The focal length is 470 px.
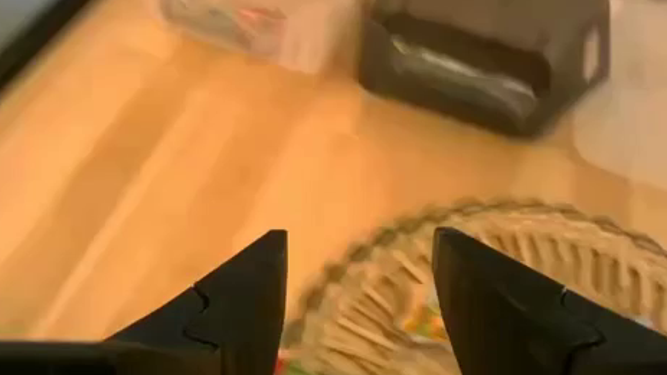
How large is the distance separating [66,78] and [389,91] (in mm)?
283

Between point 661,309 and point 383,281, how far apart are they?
7.84 inches

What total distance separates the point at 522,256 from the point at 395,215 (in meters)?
0.097

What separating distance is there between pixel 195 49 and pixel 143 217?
0.178m

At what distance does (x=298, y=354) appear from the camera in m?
0.295

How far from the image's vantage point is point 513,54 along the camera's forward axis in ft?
1.538

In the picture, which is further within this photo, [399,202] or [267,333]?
[399,202]

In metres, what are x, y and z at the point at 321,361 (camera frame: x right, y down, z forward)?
(-0.008, 0.108, 0.295)

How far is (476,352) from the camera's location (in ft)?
0.281

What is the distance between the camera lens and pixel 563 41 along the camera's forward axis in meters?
0.452

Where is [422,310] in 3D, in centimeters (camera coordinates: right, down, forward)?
(5.9, 8.3, 32.1)

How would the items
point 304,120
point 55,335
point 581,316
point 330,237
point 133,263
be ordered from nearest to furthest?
point 581,316, point 55,335, point 133,263, point 330,237, point 304,120

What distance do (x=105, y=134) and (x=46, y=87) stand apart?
0.078m

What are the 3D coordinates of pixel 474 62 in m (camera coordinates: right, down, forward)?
(0.135, -0.120, 0.453)

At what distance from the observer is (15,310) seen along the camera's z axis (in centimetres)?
28.5

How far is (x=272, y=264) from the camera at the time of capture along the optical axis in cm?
8.6

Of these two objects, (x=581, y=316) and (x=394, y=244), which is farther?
(x=394, y=244)

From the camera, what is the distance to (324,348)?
299 mm

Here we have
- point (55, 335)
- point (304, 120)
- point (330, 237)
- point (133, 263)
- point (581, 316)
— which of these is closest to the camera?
point (581, 316)

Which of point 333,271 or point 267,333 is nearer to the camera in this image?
point 267,333

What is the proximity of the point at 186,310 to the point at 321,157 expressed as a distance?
0.316 meters

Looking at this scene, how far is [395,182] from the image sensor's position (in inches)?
14.85

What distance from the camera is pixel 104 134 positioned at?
36.3 centimetres
